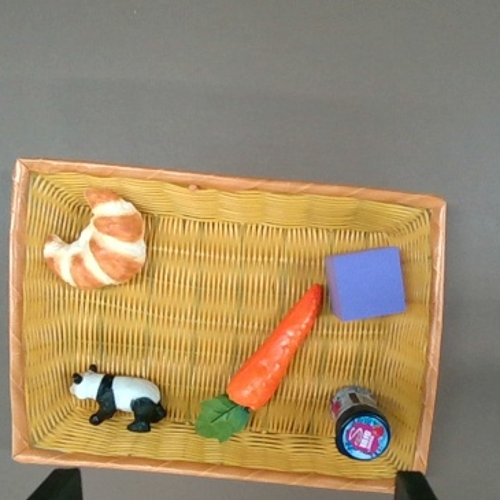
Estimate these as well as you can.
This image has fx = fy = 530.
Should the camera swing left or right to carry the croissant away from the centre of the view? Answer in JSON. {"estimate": "right"}
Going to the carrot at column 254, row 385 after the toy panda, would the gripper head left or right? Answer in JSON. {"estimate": "right"}
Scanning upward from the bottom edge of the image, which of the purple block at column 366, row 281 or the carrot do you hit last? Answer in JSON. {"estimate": "the purple block"}
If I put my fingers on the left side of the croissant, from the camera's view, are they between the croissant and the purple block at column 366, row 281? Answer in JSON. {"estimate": "no"}
